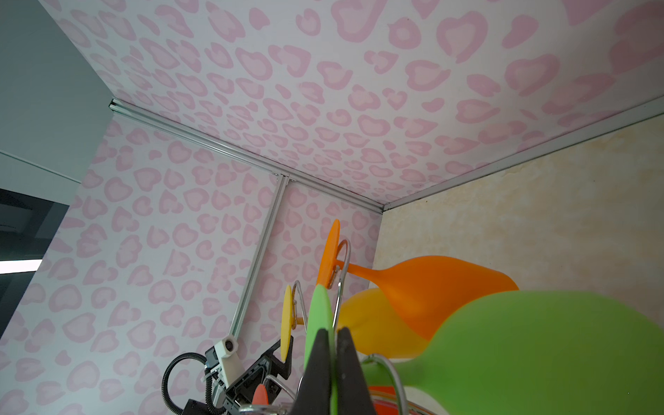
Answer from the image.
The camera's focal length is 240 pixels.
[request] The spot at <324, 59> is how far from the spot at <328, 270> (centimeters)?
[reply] 34.8cm.
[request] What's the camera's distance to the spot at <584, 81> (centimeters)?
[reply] 31.0cm.
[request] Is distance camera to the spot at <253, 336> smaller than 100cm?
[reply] Yep.
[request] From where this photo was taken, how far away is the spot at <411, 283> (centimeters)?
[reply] 21.1cm.
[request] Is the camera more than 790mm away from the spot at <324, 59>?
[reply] Nope.
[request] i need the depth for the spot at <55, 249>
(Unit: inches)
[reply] 25.7in.
